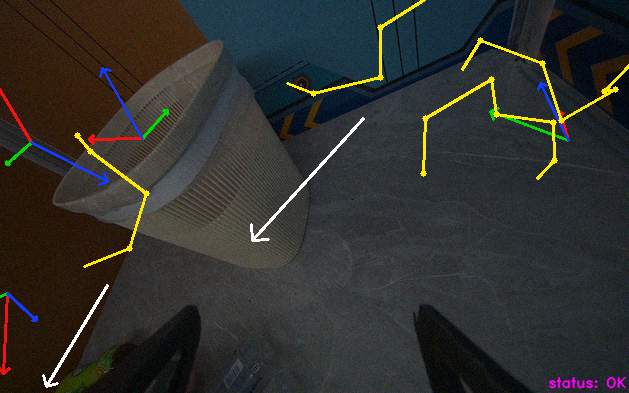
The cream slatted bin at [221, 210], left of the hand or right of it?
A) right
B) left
B
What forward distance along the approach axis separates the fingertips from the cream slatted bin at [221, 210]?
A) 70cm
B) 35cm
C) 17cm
C
